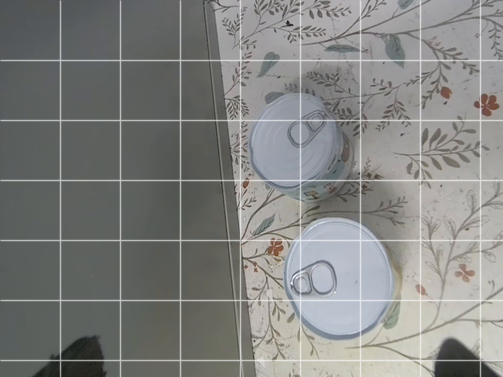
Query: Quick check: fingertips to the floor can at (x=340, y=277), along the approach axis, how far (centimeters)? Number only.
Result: 11.1
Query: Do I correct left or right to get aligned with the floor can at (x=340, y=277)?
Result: right
